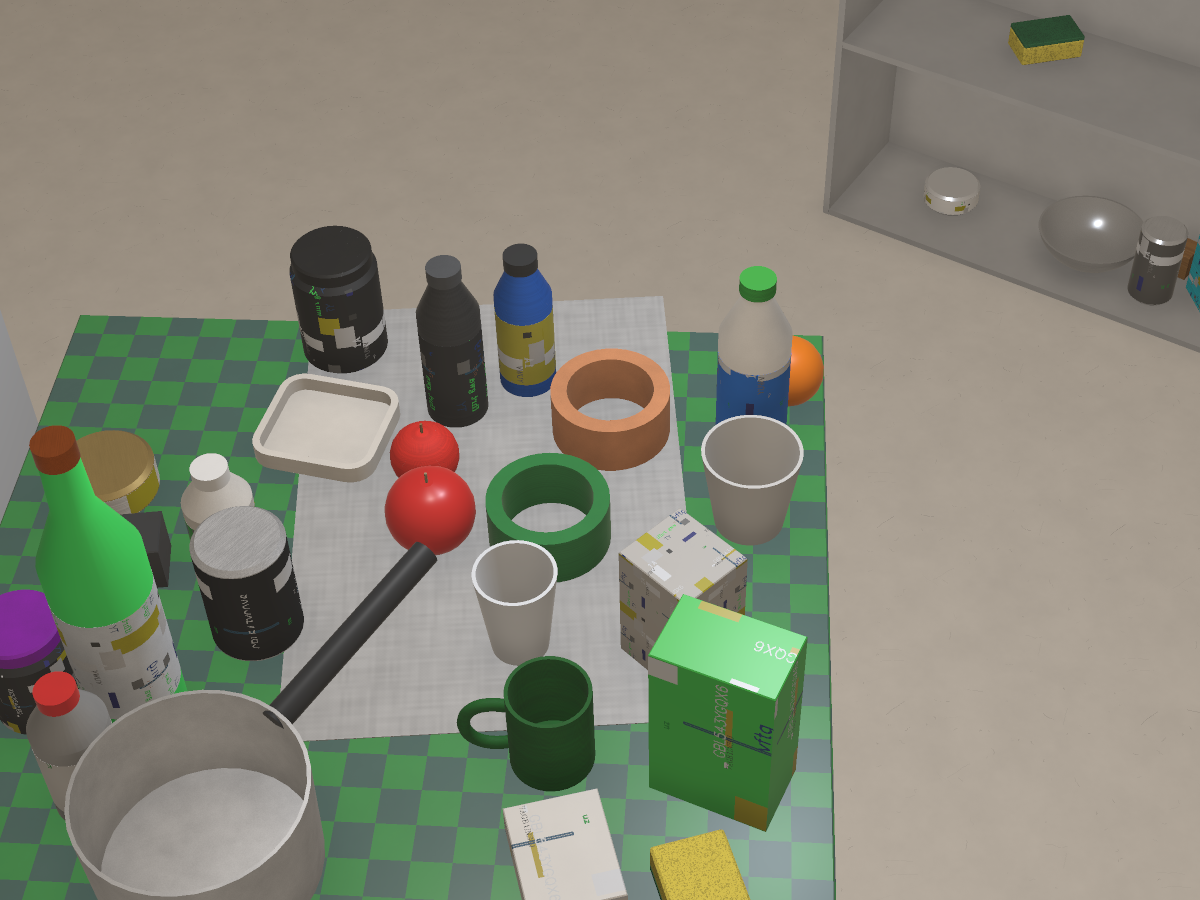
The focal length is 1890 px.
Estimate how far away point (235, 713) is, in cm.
138.2
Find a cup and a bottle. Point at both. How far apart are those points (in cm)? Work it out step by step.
Cup: at (516, 583), depth ≈ 149.9 cm
Bottle: at (451, 346), depth ≈ 161.3 cm
Difference across the image ≈ 20.3 cm
Depth difference = 161.3 - 149.9 = 11.4 cm
Total distance = √(difference across the image² + depth difference²) = √(20.3² + 11.4²) = 23.3 cm
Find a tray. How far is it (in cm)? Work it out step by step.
Position in the image: (326, 427)
Edge pixels: (263, 416), (389, 439)
Apparent size = √((389 - 263)² + (439 - 416)²) = 128 px
Real size ≈ 11.8 cm
Depth = focal length · real size / apparent size = 1890 · 11.8 / 128 = 174.2 cm
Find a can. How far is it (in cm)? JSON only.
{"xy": [120, 469], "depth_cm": 161.0}
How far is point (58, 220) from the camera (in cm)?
300.1
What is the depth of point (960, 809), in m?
2.205
